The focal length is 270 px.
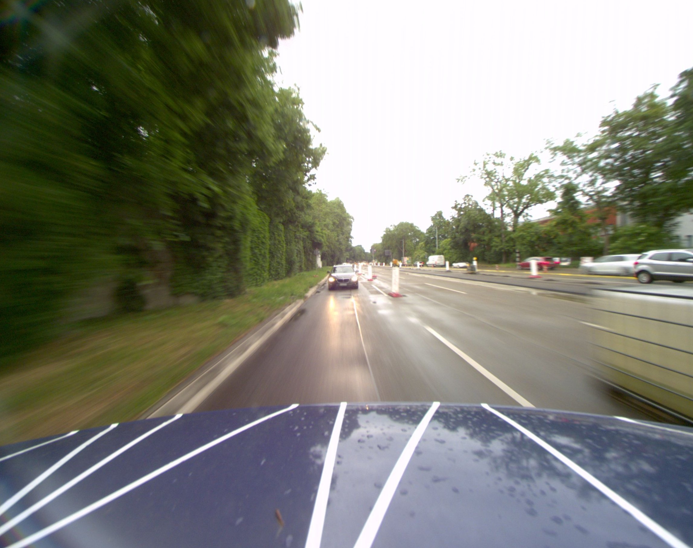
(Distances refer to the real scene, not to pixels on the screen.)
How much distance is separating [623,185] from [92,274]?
3510cm

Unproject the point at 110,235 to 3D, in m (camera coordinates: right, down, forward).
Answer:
(-4.24, -0.69, 4.85)

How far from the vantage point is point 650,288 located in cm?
1273

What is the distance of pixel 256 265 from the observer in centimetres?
1525

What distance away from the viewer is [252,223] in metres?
11.1

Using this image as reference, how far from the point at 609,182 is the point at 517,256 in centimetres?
1458

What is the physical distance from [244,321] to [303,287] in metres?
8.77

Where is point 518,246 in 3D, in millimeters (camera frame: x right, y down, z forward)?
(23430, -3853, 37660)

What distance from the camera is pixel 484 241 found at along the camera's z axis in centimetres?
4557

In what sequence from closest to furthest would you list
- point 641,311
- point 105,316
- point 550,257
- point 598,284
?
1. point 641,311
2. point 105,316
3. point 598,284
4. point 550,257

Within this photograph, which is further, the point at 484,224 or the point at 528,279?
the point at 484,224

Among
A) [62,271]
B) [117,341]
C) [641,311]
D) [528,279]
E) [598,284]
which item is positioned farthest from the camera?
[528,279]

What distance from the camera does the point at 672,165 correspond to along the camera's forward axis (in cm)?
2223

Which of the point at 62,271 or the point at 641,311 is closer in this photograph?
the point at 641,311

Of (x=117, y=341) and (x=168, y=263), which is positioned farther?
(x=168, y=263)

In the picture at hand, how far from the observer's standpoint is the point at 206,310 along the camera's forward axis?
8811 mm

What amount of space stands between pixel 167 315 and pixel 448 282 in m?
17.1

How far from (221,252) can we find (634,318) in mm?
10360

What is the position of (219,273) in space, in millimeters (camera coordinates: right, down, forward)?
(-4665, -30, 10008)

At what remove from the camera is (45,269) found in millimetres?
3078

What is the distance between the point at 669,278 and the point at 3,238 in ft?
66.4

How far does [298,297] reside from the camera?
39.4 ft

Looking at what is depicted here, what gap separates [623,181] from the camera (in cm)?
2419
